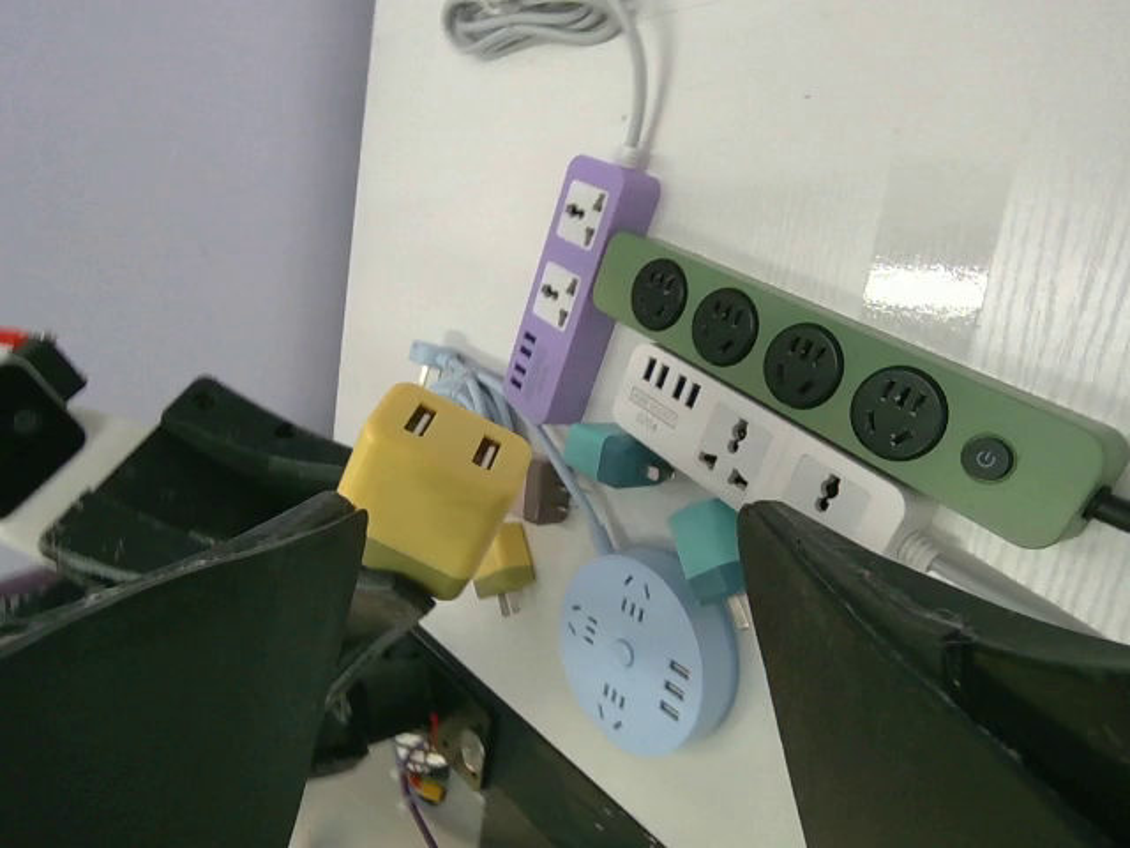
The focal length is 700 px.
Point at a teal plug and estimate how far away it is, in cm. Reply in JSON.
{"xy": [602, 451], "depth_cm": 36.7}
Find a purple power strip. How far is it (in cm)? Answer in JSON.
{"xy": [606, 198], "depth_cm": 37.9}
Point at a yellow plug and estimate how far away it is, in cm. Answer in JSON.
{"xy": [436, 472], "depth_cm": 16.0}
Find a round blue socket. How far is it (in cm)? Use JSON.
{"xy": [648, 654], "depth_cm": 36.0}
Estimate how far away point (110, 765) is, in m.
0.067
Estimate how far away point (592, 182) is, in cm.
38.7
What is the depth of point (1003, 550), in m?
0.262
